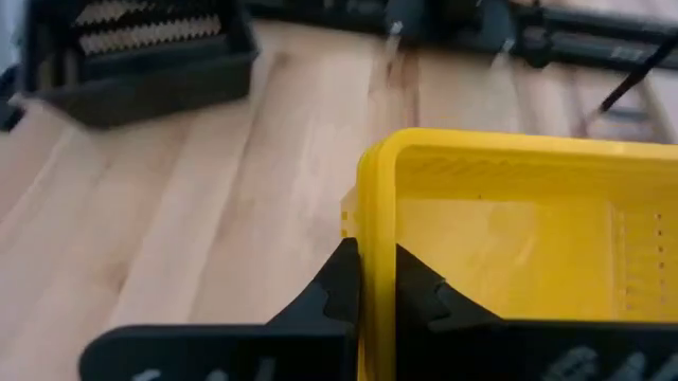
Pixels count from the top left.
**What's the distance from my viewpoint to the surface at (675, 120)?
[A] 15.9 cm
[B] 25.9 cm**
B

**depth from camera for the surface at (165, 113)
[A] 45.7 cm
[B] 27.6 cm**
B

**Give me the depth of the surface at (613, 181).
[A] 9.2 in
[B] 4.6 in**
B

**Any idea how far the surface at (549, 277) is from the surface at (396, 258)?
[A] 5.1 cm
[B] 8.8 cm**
B

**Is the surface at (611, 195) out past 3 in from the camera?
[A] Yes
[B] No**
A

